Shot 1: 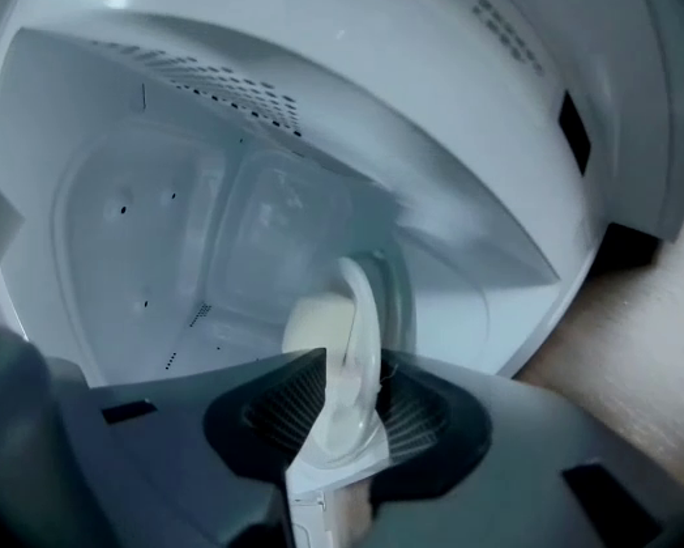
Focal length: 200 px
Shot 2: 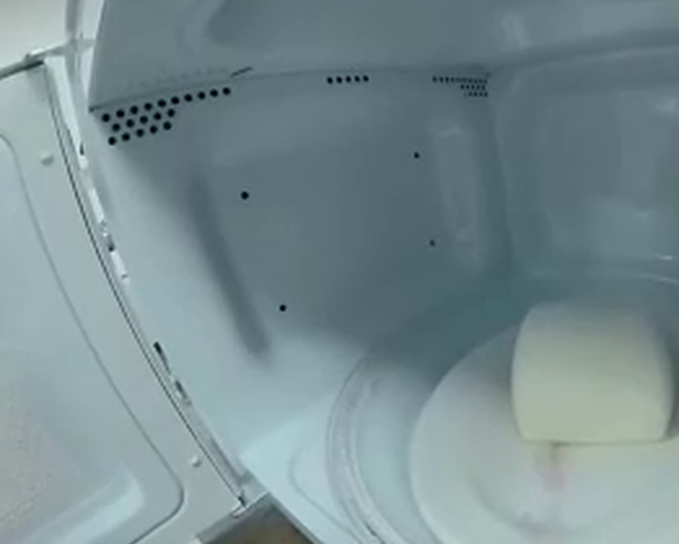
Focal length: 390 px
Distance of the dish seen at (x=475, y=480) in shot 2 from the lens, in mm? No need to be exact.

I'd estimate 125 millimetres.

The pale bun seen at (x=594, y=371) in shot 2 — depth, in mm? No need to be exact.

108 millimetres.

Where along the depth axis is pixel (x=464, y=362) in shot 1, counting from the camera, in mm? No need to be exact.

Approximately 78 millimetres.

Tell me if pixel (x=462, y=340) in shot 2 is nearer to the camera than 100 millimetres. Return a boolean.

False

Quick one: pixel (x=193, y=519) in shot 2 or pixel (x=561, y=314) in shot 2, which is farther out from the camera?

Pixel (x=193, y=519) in shot 2, it's more distant.

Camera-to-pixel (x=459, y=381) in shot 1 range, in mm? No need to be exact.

62 millimetres from the camera.

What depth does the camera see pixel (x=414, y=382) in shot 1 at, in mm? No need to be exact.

69 millimetres or so.

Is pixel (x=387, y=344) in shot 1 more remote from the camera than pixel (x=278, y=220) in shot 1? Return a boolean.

False

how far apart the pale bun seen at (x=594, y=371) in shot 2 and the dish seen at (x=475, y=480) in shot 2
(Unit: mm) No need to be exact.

approx 61 millimetres

